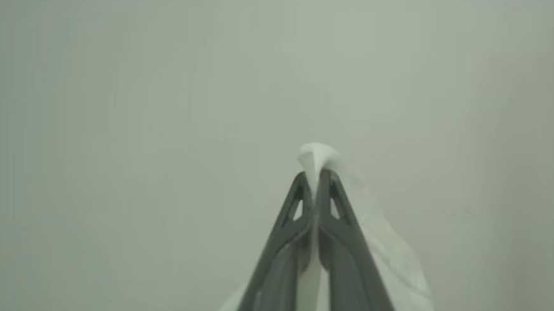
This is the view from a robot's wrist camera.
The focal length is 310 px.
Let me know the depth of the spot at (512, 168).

Roughly 34.2 cm from the viewpoint.

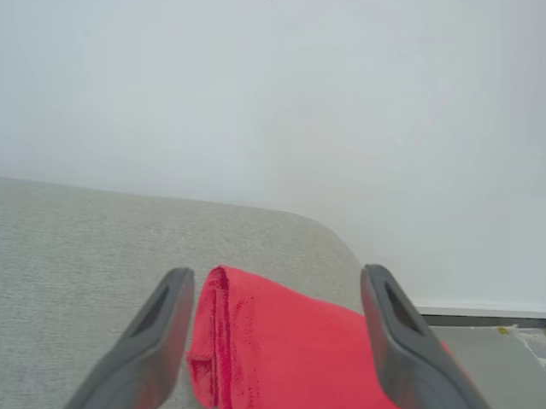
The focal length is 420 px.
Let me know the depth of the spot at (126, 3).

Roughly 48.2 cm from the viewpoint.

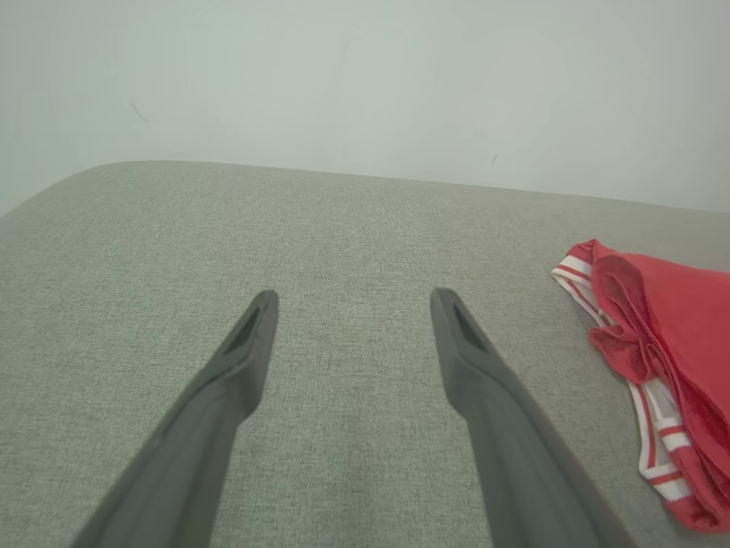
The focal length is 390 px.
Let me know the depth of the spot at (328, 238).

Roughly 31.5 cm from the viewpoint.

